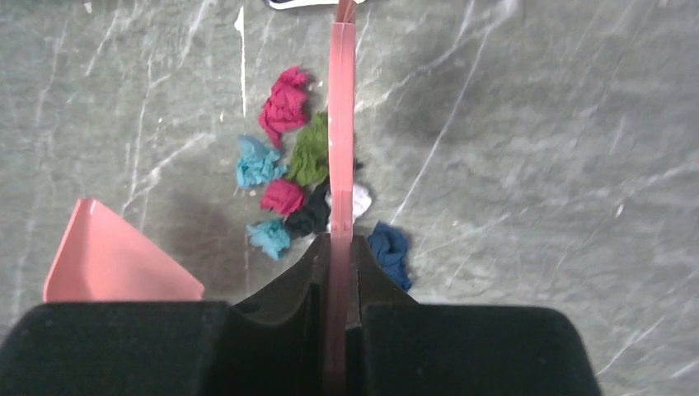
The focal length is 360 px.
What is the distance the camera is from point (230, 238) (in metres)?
0.39

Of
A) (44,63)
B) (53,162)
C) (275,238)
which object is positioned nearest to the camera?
(275,238)

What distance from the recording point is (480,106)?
29.5 cm

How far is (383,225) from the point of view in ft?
1.11

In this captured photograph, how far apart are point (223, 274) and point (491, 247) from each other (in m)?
0.29

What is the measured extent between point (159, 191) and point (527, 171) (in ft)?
1.24

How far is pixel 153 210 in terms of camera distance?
16.02 inches

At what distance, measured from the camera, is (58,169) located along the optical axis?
0.43 meters

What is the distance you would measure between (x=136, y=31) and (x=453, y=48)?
1.034ft

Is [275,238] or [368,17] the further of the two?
[275,238]

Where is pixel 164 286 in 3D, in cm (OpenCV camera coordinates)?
(-16.7, 7.9, 31.0)

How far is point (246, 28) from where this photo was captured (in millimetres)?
331

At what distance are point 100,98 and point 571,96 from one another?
46.6cm

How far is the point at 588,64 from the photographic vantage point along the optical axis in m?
0.27

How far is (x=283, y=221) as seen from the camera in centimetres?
35.9

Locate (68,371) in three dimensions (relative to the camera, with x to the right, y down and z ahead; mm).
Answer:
(-25, 15, 31)

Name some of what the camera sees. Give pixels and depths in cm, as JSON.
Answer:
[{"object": "slim pink plastic brush", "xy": [340, 124], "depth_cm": 13.8}]

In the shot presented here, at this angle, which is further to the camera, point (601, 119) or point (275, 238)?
point (275, 238)
